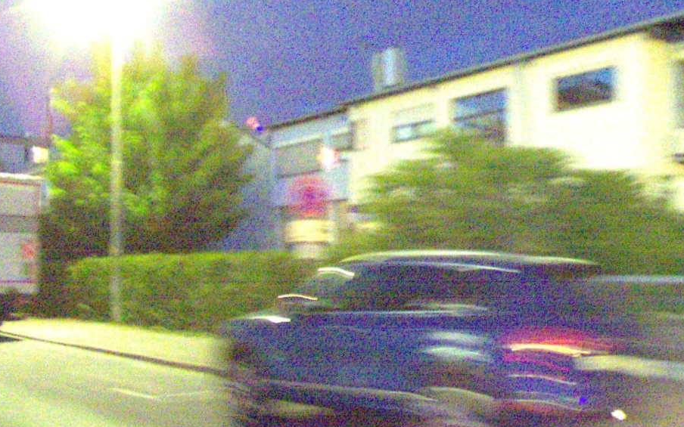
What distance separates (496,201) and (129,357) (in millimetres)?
7714

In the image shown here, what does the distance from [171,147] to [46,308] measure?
313 inches

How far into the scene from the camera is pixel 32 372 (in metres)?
11.6

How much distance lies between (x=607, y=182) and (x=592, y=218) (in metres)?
0.85

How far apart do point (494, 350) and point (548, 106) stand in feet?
65.9

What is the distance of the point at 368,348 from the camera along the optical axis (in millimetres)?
6412

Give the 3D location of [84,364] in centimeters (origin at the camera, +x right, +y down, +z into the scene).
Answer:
(-427, 247, 1296)

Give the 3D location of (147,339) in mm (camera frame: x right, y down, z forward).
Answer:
(-4179, 2677, 16720)

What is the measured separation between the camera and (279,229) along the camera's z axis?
39.8 metres

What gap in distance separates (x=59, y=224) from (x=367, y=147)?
1201cm

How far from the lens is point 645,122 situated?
71.1 ft

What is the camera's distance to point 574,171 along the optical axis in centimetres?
1136

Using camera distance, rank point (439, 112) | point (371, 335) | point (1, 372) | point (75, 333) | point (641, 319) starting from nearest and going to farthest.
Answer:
1. point (641, 319)
2. point (371, 335)
3. point (1, 372)
4. point (75, 333)
5. point (439, 112)

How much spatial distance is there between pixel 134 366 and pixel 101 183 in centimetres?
1293

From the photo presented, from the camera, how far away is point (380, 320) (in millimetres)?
6323

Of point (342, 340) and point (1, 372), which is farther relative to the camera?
point (1, 372)

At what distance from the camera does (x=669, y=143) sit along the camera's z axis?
73.5 feet

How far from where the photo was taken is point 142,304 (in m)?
20.4

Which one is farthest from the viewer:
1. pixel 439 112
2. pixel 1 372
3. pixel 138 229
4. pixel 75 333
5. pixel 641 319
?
pixel 439 112

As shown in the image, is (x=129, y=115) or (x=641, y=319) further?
(x=129, y=115)

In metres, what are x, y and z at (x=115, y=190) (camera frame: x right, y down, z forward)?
(-6.26, -0.61, 21.87)

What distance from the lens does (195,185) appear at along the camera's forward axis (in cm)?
2349

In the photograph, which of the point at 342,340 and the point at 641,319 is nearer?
the point at 641,319
